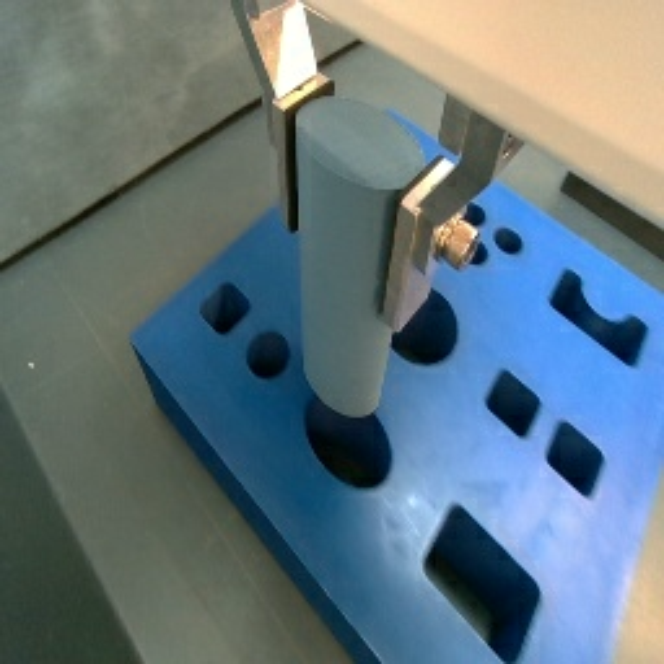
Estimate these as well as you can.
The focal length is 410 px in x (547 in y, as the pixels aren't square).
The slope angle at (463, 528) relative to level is 87°.
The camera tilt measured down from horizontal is 53°.
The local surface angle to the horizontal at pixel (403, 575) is 1°.
